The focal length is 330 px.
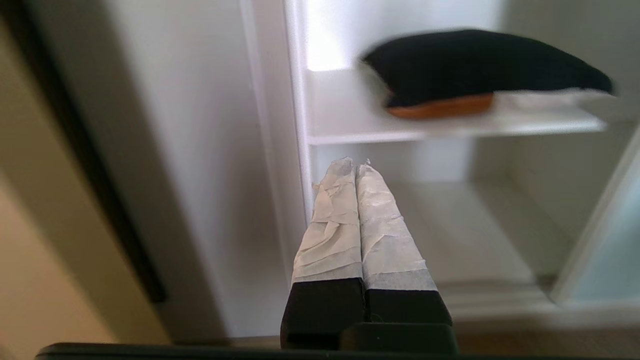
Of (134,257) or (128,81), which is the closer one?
(128,81)

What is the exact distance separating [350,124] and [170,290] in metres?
0.482

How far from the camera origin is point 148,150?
419 mm

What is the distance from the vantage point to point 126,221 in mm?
482

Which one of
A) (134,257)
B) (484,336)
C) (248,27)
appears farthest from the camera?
(484,336)

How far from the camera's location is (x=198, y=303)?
0.633m

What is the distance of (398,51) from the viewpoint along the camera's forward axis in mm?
739

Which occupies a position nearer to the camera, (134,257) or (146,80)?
(146,80)

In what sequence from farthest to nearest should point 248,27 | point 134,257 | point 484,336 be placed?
point 484,336
point 134,257
point 248,27

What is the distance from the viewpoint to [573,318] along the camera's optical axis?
0.882 metres

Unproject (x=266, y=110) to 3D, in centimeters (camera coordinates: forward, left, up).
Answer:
(39.0, 6.7, 8.9)

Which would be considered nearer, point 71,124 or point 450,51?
point 71,124

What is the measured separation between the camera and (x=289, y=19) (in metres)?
0.323

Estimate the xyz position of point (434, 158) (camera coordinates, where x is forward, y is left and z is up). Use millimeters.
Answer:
(1095, -379, 85)

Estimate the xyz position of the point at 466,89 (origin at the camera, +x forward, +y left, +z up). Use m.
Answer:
(0.643, -0.287, 0.188)

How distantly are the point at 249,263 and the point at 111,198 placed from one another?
23.3 centimetres

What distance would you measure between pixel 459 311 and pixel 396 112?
0.546 m

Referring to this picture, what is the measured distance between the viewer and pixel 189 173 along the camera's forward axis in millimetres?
441

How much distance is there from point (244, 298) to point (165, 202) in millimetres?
259

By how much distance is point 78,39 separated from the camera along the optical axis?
33.5cm

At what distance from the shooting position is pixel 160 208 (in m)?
0.479

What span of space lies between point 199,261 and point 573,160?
884 millimetres

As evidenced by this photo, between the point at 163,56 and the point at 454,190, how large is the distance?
39.51 inches
